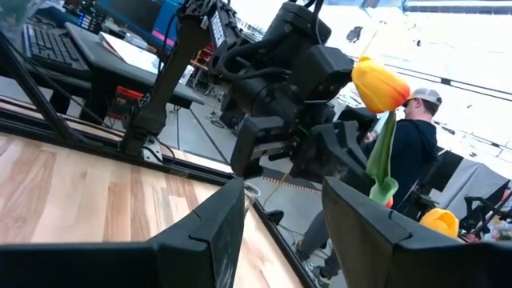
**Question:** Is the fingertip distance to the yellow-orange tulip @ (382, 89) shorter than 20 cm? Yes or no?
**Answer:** yes

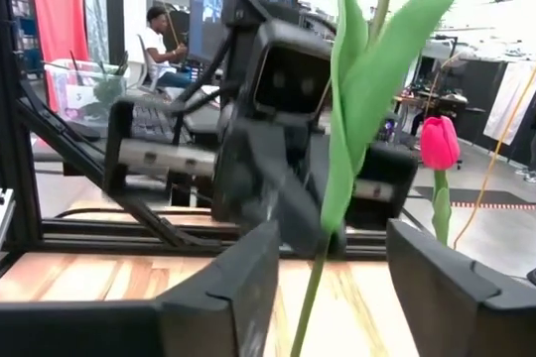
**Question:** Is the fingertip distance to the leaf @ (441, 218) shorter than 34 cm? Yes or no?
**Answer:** yes

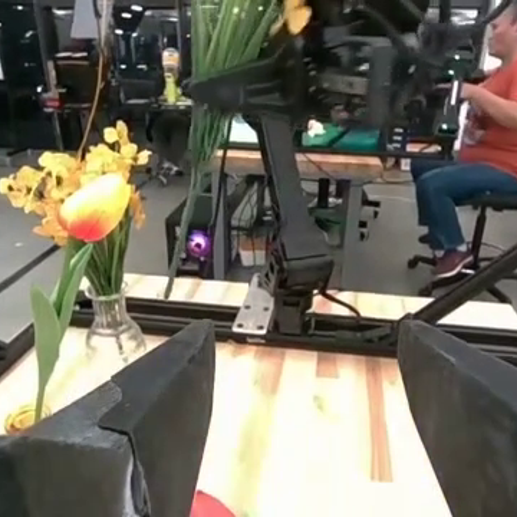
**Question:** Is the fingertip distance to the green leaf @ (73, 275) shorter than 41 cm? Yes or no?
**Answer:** yes

